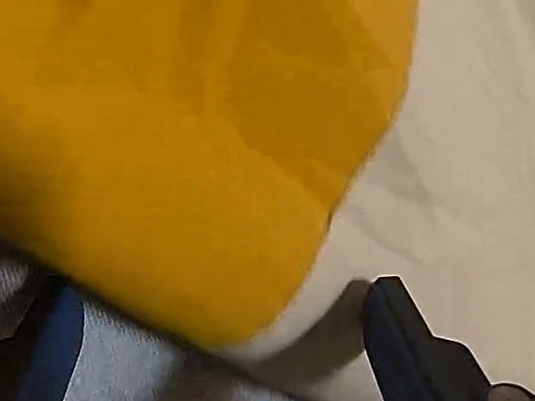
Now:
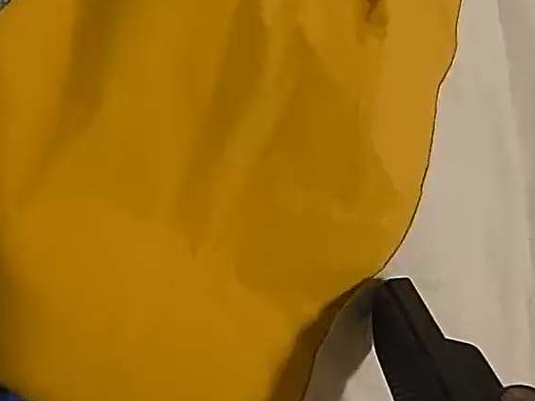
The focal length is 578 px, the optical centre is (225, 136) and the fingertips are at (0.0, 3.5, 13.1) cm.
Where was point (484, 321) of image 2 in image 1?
[514, 207]
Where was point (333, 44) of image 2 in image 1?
out of view
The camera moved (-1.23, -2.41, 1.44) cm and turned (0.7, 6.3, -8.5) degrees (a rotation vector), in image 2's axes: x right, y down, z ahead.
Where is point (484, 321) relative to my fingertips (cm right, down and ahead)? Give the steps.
In image 1: (514, 207)
Lens distortion: too large to triangulate
Estimated depth ≈ 17.8 cm
Right of the camera ≈ 8.9 cm
Down from the camera ≈ 6.4 cm
From the fingertips = (right, down, depth) - fingertips = (8.9, 6.4, 17.8) - (0.0, 3.5, 13.1) = (8.9, 2.9, 4.7) cm
Between the fingers? no
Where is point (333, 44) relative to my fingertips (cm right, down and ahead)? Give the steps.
In image 1: out of view, so can't triangulate
Estimated depth ≈ 12.3 cm
Right of the camera = (x - centre x) · depth / focal length = (333 - 225) · 12.3 / 578 = 2.3 cm
Down from the camera = (y - centre y) · depth / focal length = (44 - 136) · 12.3 / 578 = -2.0 cm
From the fingertips = (right, down, depth) - fingertips = (2.3, -2.0, 12.3) - (0.0, 3.5, 13.1) = (2.3, -5.5, -0.8) cm
Between the fingers? no
